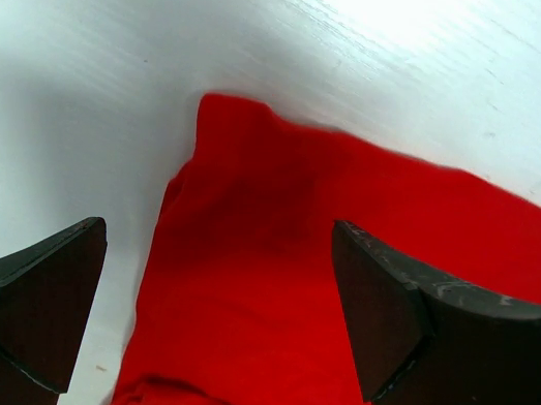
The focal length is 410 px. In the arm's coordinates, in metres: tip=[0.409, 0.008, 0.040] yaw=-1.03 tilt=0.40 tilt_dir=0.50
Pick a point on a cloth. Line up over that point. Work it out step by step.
Cloth: pixel (240, 343)
Going straight down, the gripper lands at: (218, 190)
Offset right in the picture ≈ 0.010 m
Offset up in the picture ≈ -0.098 m
Picture right, in the arm's axes = (cos(yaw), sin(yaw)) = (cos(-1.03), sin(-1.03)) = (0.515, -0.857)
Picture up, in the arm's axes = (-sin(yaw), cos(yaw)) = (0.857, 0.515)
Move = offset right × picture right + offset up × picture up = 0.010 × (0.515, -0.857) + (-0.098) × (0.857, 0.515) = (-0.079, -0.059) m
Target = tip + move = (0.409, 0.008) + (-0.079, -0.059) = (0.330, -0.051) m
Length of the move = √((-0.079)² + (-0.059)²) = 0.099 m
Lined up before moving (within 0.02 m)? 0.099 ≥ 0.02, so no
